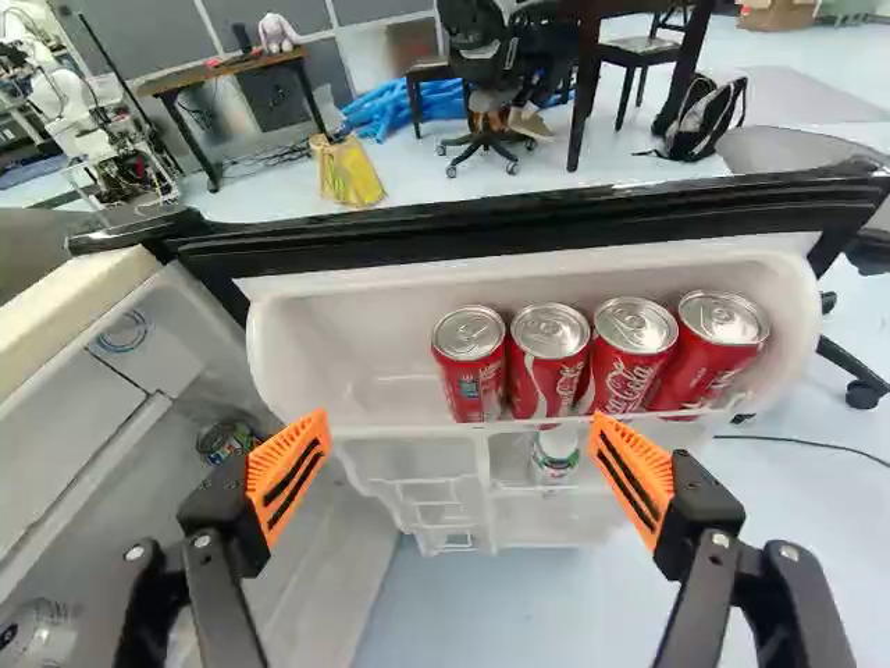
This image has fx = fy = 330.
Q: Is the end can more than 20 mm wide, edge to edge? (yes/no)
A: yes
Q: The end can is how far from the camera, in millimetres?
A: 228 mm or so.
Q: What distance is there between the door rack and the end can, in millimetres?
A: About 148 mm apart.
